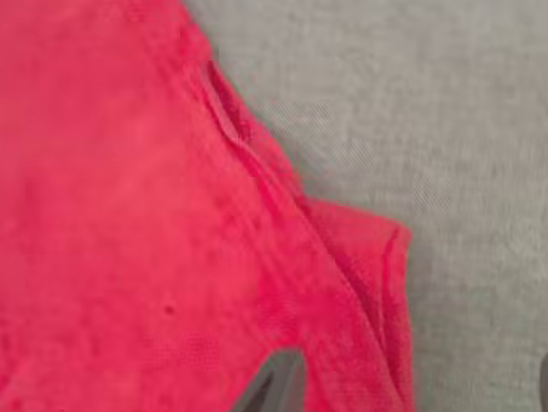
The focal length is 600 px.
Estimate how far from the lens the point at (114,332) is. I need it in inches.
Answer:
7.2 inches.
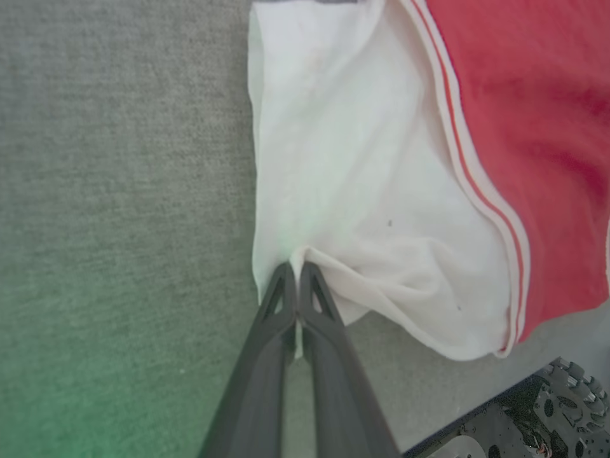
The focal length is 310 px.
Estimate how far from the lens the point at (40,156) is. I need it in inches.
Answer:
2.9 inches.
